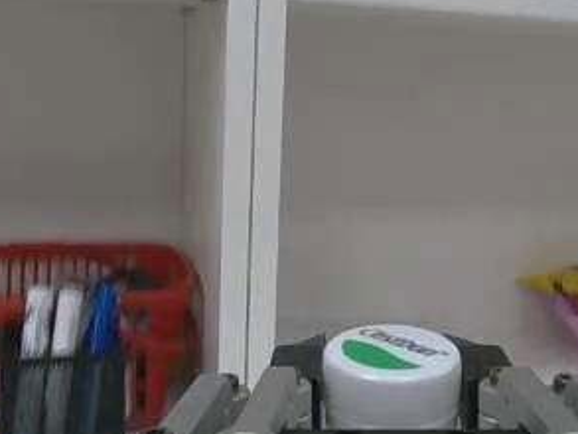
Checking: how far is pixel column 83, row 235 from my camera right now?
Answer:
From where the picture was taken, pixel column 83, row 235 is about 72.1 cm away.
Checking: how far is pixel column 206, row 73 from my camera right now?
Answer:
From where the picture was taken, pixel column 206, row 73 is about 58.5 cm away.
Checking: how far is pixel column 507, row 64 from my camera right now?
Answer:
From where the picture was taken, pixel column 507, row 64 is about 79.5 cm away.
Checking: how far is pixel column 423, row 20 from my camera right now?
Answer:
From where the picture was taken, pixel column 423, row 20 is about 61.4 cm away.
Checking: how far is pixel column 131, row 363 from my camera right now?
Answer:
From where the picture was taken, pixel column 131, row 363 is about 58.8 cm away.
Checking: how far is pixel column 356, row 273 from my camera right now?
Answer:
From where the picture was taken, pixel column 356, row 273 is about 80.3 cm away.
Tell me how far into the scene pixel column 298, row 273 sits, measured from the camera.
Answer:
The depth of pixel column 298, row 273 is 78.9 cm.
